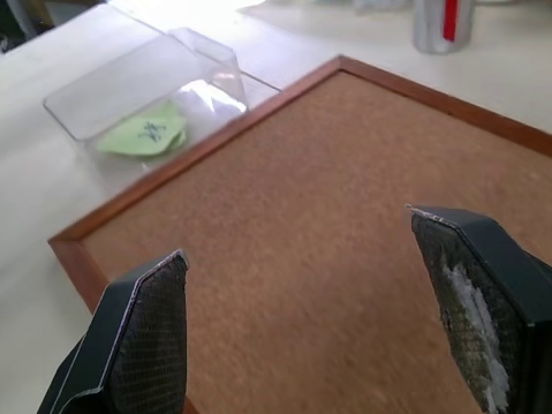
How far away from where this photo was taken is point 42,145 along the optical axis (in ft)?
1.378

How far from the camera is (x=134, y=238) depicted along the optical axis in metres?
0.303

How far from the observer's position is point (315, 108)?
1.225 ft

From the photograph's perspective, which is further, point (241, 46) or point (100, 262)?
point (241, 46)

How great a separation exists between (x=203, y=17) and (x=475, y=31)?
314 mm

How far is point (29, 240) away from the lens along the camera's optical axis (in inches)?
12.99

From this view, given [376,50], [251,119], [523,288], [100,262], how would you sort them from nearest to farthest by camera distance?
[523,288], [100,262], [251,119], [376,50]

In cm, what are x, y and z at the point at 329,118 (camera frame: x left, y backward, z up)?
(-4.2, -36.2, 6.9)

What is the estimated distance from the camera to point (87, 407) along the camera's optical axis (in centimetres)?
5.8

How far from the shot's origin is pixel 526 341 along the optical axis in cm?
6.0

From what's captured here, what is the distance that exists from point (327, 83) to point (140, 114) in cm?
17.1

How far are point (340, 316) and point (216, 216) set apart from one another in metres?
0.113

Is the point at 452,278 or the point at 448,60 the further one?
the point at 448,60

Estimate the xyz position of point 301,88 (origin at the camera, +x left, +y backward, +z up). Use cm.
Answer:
(-2.2, -39.6, 10.2)

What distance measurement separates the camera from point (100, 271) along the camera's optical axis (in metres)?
0.286

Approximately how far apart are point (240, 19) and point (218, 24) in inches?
1.06

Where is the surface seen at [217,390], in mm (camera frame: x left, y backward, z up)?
(29, -220, -91)

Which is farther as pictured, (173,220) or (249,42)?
(249,42)

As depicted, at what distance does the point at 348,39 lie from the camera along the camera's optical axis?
1.527 ft

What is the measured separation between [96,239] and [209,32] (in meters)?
0.322

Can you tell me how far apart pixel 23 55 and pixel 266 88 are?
0.382 m

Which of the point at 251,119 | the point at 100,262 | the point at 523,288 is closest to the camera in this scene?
the point at 523,288

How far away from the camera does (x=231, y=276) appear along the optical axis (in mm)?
268
